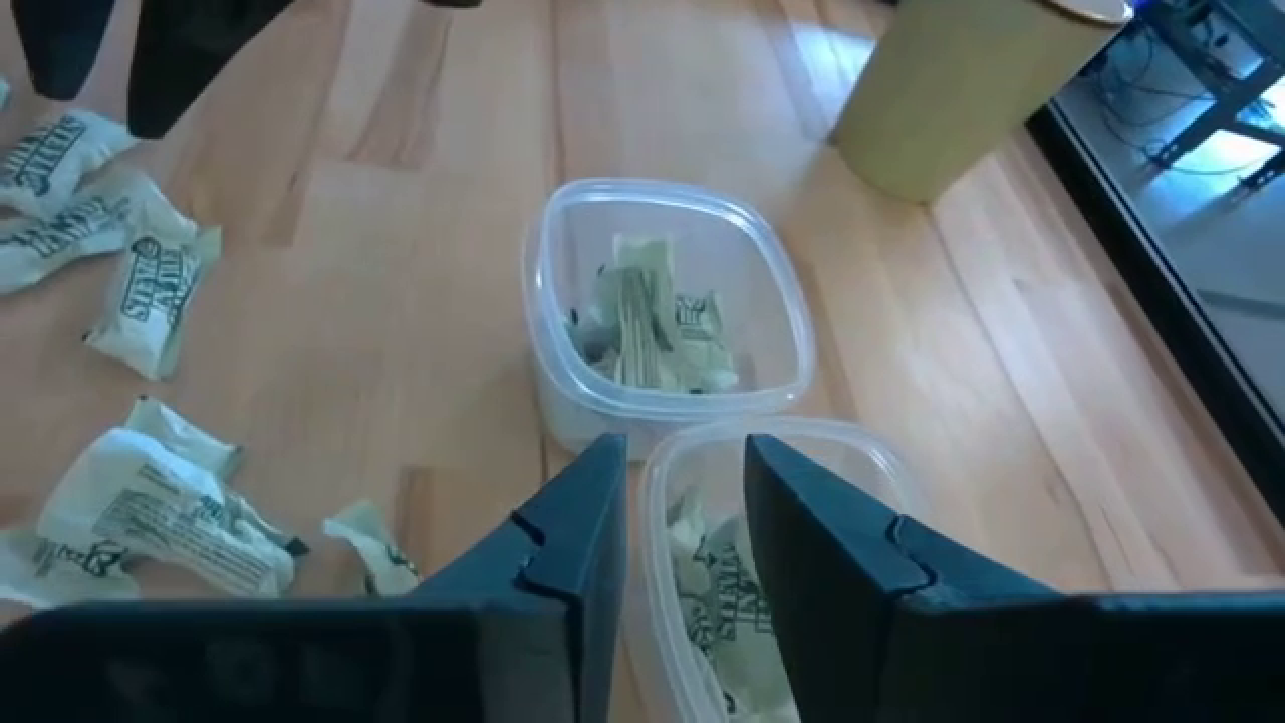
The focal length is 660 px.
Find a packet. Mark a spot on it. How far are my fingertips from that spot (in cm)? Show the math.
Where the fingertips would meet: pixel (701, 469), depth ≈ 10.9 cm
Packet: pixel (135, 499), depth ≈ 15.9 cm
Ahead = object depth − fingertip depth = 15.9 − 10.9 = 5.0 cm
Right of the fingertips ≈ -13.4 cm
Down from the fingertips ≈ 1.6 cm
Distance = √(ahead² + right² + down²) = √(5.0² + (-13.4)² + 1.6²) = 14.4 cm
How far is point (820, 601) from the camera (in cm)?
7.8
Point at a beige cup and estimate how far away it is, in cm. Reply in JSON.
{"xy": [974, 59], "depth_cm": 29.9}
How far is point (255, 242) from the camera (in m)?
0.23
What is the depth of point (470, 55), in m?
0.32
